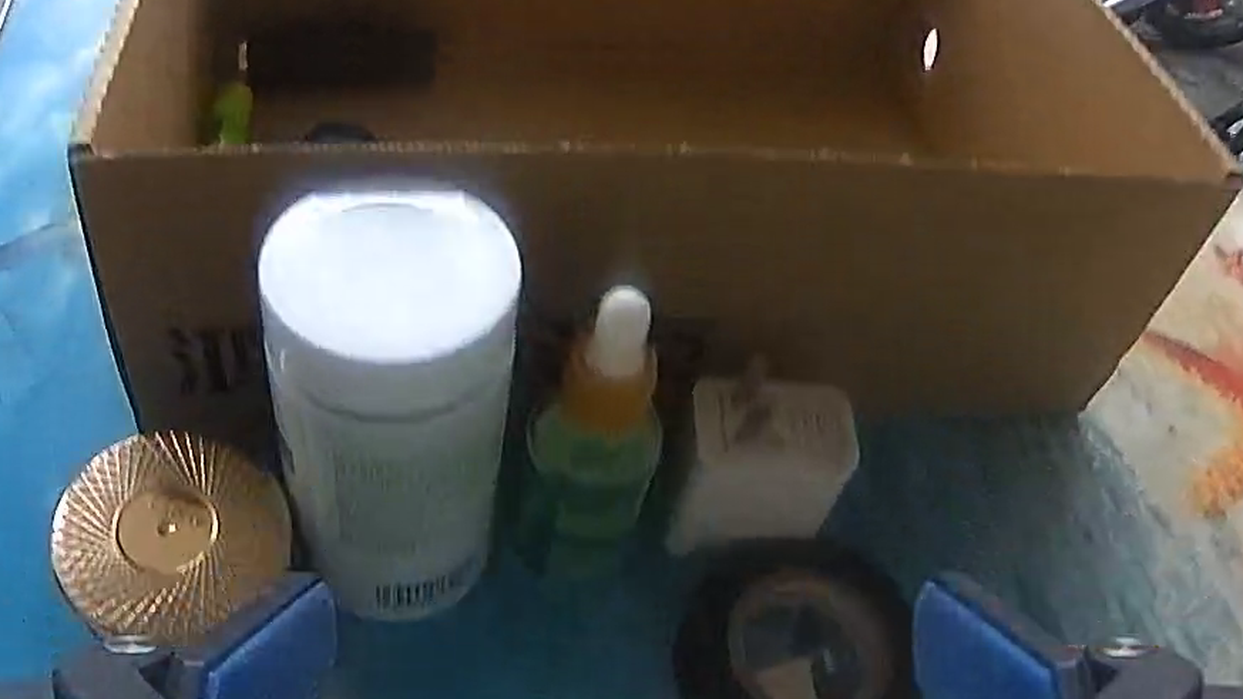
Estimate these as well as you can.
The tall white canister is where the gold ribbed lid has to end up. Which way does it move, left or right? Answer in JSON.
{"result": "right"}
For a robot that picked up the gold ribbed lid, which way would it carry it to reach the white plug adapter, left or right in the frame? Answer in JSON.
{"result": "right"}
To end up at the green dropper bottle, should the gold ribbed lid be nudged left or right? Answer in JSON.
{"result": "right"}
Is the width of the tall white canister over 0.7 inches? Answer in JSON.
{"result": true}
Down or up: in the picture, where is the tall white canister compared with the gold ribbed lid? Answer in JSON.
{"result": "up"}
